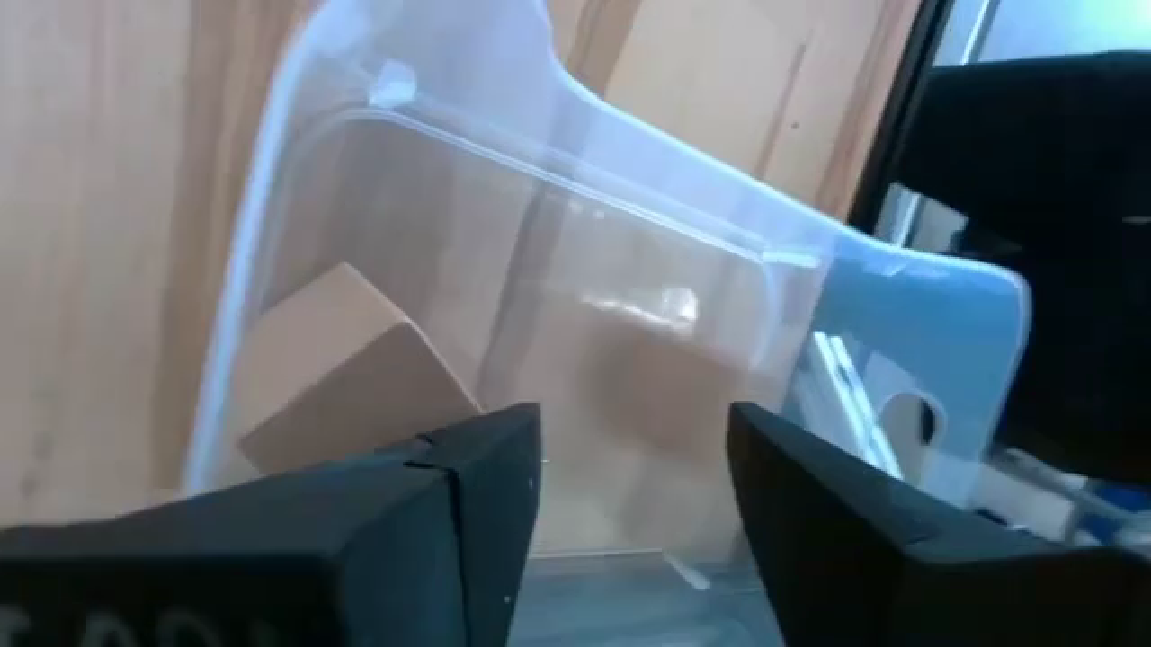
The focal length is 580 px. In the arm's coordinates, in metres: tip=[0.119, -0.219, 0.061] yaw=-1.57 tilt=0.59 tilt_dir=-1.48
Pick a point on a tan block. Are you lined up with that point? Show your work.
Tan block: pixel (342, 376)
Spot straight below the gripper: (479, 337)
Error right in the image ≈ -0.049 m
Error up in the image ≈ 0.019 m (as if seen from straight overhead; perspective puts the point's pixel below the landing spot)
Image right, in the arm's axes = (cos(yaw), sin(yaw)) = (cos(-1.57), sin(-1.57)) = (0.001, -1.000)
Image up, in the arm's axes = (-sin(yaw), cos(yaw)) = (1.000, 0.001)
Move = error right × image right + error up × image up = -0.049 × (0.001, -1.000) + 0.019 × (1.000, 0.001) = (0.019, 0.049) m
Goal = tip + move = (0.119, -0.219) + (0.019, 0.049) = (0.138, -0.170) m
Length of the move = √(0.019² + 0.049²) = 0.053 m
Lined up (within 0.02 m)? 0.053 ≥ 0.02, so no
